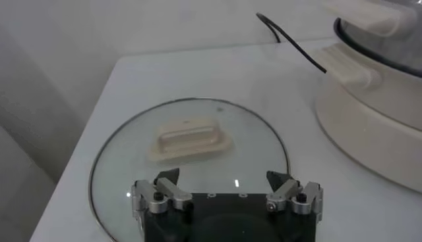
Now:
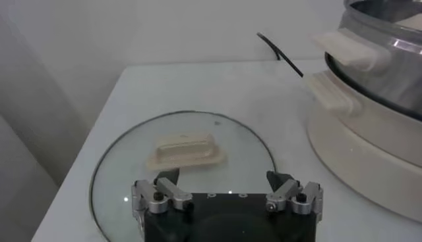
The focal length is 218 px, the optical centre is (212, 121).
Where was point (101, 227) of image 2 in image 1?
[104, 224]
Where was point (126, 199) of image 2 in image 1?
[128, 194]
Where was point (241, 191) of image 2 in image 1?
[250, 177]
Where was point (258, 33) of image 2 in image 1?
[257, 13]
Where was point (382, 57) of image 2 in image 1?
[406, 17]
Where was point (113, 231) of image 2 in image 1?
[117, 227]
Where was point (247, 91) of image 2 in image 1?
[249, 75]
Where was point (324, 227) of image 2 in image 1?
[342, 211]
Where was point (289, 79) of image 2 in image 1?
[292, 61]
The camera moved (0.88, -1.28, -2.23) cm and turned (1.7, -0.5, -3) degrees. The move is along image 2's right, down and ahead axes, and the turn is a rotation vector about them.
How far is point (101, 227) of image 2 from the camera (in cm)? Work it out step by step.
In image 1: (104, 224)
Lens distortion: small
Corrected for the turn = (104, 224) rotated by (-1.7, 0.5, 3) degrees = (99, 226)
Shift in x = 99 - 101 = -2 px, too small to triangulate
Estimated depth ~ 27.1 cm
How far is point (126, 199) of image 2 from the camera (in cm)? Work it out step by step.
In image 1: (128, 194)
Lens distortion: small
Corrected for the turn = (128, 194) rotated by (-1.7, 0.5, 3) degrees = (125, 197)
Shift in y = 197 - 199 = -2 px, too small to triangulate
Estimated depth ~ 30.0 cm
